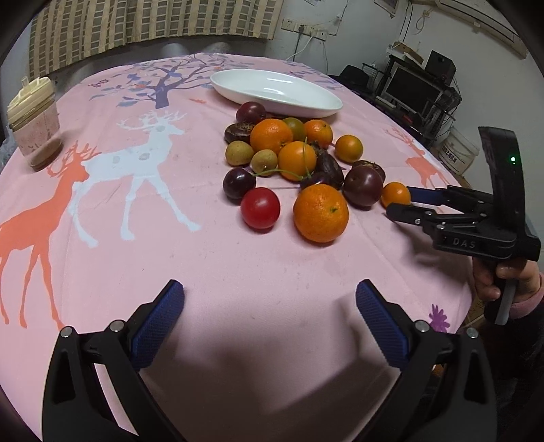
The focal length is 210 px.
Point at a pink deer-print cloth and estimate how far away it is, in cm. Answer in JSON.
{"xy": [271, 353], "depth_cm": 10.3}
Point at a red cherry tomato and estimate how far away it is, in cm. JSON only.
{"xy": [259, 206], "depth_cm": 14.7}
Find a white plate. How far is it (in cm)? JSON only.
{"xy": [284, 94], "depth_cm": 38.0}
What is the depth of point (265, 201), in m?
0.15
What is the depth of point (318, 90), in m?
0.40
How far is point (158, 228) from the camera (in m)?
0.14
